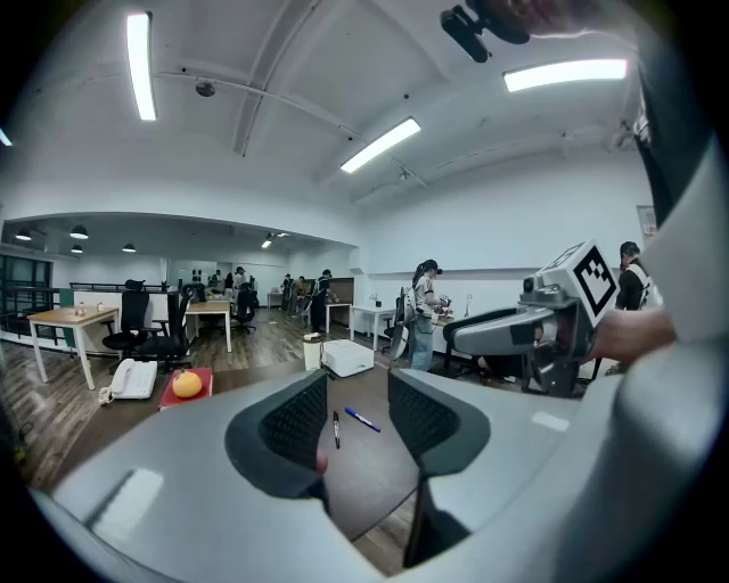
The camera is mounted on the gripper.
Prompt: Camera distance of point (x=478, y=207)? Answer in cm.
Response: 221.9 cm from the camera.

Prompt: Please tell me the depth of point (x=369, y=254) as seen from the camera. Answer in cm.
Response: About 382.8 cm from the camera.

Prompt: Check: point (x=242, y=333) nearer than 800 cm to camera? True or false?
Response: true

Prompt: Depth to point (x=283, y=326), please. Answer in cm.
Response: Estimated at 429.8 cm.

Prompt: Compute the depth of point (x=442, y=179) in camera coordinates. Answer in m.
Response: About 2.610 m.

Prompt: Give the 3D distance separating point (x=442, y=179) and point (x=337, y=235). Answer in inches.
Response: Close to 91.6 in.

